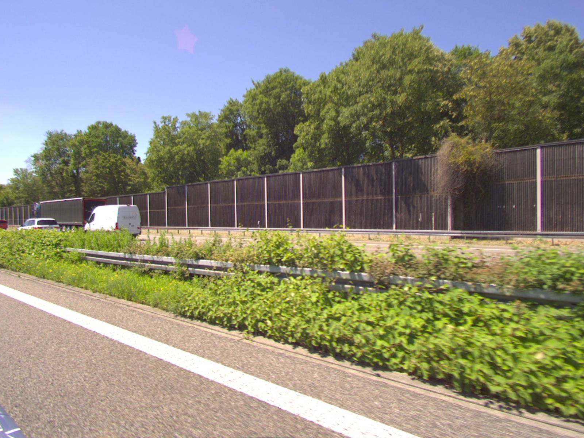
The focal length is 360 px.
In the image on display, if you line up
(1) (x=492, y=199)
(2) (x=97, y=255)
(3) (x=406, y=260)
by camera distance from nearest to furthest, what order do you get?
(3) (x=406, y=260) → (2) (x=97, y=255) → (1) (x=492, y=199)

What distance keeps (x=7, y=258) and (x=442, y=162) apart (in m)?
22.4

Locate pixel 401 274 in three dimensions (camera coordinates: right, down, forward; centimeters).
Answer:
(140, 69, 478)

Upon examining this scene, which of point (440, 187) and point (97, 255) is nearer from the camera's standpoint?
point (97, 255)

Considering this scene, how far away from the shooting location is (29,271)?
10.3 m

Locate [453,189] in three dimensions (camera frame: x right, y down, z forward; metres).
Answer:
(9.66, -1.74, 22.51)

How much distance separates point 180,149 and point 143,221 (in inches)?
708

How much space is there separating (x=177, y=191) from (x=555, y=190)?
113 ft

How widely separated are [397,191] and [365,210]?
2721 mm

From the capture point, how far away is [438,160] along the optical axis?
23415 millimetres

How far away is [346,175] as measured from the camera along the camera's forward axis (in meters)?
28.1

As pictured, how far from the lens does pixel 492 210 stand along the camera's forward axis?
2296 cm

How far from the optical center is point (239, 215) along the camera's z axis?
35.1 metres

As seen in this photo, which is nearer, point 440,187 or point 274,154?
point 440,187

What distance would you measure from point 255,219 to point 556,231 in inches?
871

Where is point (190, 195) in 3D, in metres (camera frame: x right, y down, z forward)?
(-11.34, -2.55, 39.88)

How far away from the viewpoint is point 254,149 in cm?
5426

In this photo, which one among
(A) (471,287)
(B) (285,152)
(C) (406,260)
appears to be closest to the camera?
(A) (471,287)

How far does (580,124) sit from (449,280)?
31276 millimetres

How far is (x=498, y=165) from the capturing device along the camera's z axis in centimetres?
2264

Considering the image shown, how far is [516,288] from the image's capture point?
4.04 m

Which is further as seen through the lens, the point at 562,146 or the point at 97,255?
the point at 562,146

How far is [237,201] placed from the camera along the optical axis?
35.3 meters
